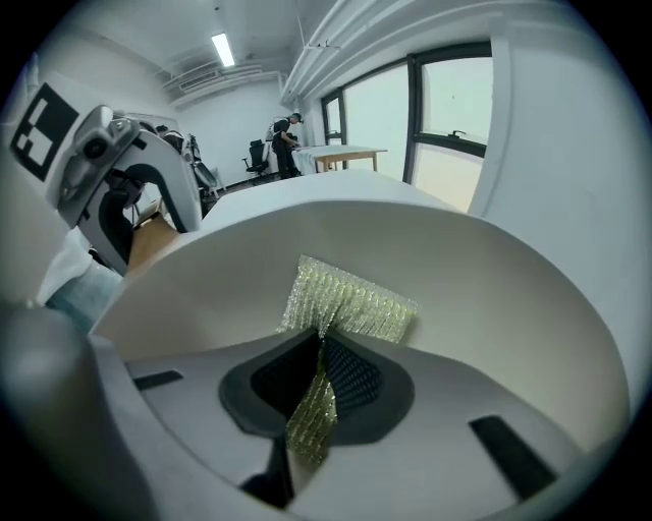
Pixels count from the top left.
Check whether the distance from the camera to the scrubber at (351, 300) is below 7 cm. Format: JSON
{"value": false}
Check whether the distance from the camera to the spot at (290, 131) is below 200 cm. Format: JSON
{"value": false}
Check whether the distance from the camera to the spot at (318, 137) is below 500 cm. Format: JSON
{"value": true}
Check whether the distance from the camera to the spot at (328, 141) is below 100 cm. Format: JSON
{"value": false}
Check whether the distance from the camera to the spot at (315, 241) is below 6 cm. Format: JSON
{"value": false}
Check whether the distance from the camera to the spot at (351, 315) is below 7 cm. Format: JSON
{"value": false}
